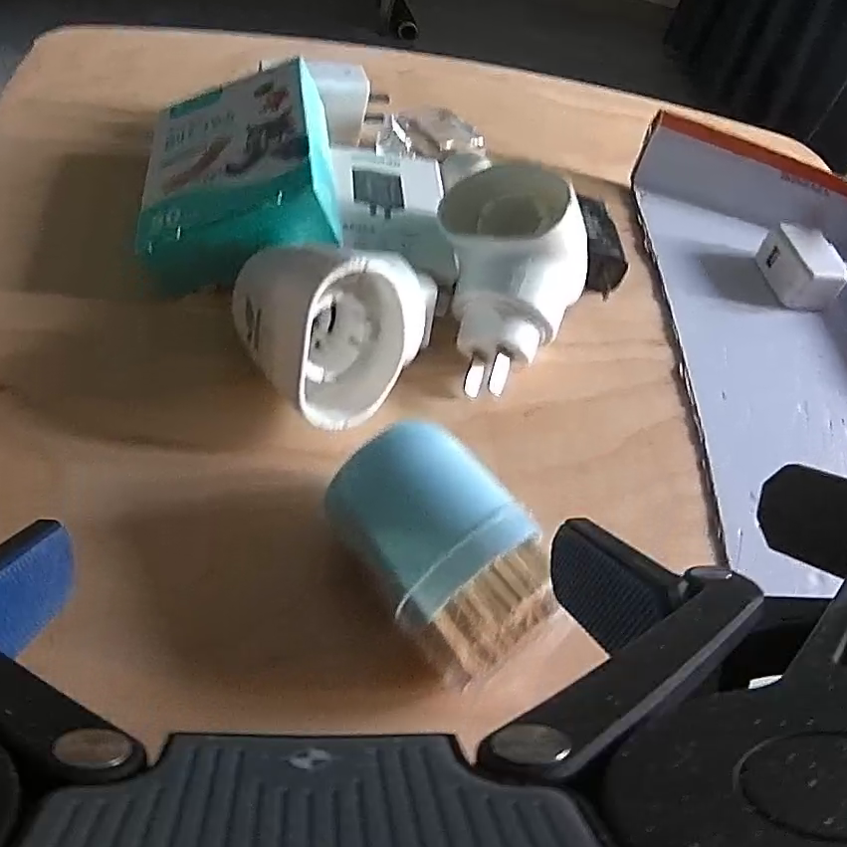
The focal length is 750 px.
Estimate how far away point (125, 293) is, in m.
0.26
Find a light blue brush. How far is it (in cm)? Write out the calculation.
Location: (431, 539)
Endpoints: (382, 594), (510, 493)
Apparent size = sqrt((510 - 382)^2 + (594 - 493)^2) = 163 px
True size ≈ 4.0 cm
Depth = focal length * true size / apparent size = 750 * 4.0 / 163 = 18.4 cm
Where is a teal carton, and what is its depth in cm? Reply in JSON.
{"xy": [233, 175], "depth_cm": 24.0}
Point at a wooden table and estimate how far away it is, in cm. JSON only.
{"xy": [2, 374], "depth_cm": 22.6}
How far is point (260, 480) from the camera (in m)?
0.22
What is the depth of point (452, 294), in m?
0.25
